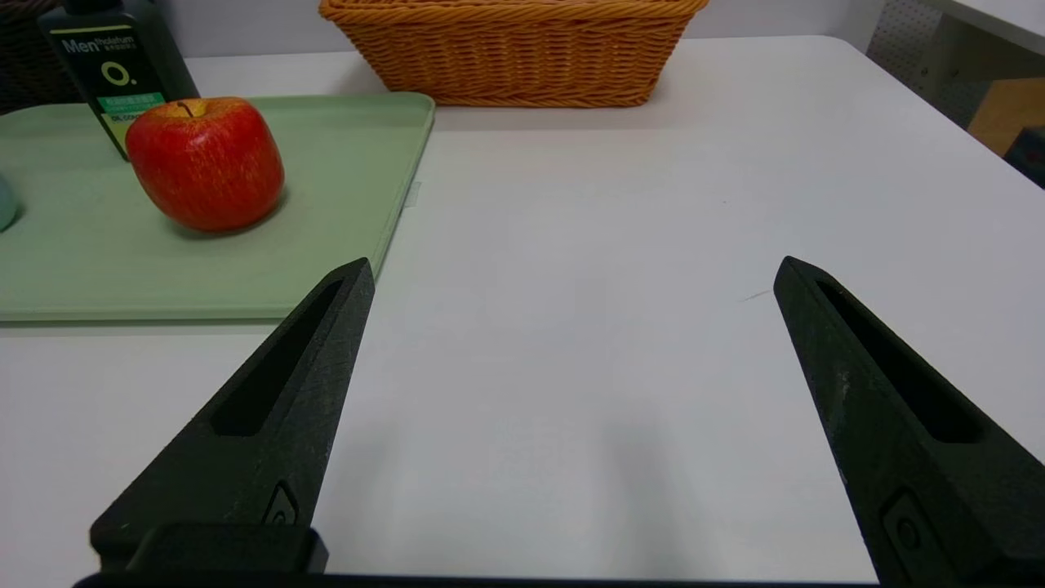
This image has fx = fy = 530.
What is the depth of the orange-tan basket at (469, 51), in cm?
41.3
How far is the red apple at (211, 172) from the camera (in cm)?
29.7
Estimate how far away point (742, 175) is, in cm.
35.0
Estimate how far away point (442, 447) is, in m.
0.210
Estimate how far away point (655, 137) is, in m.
0.395
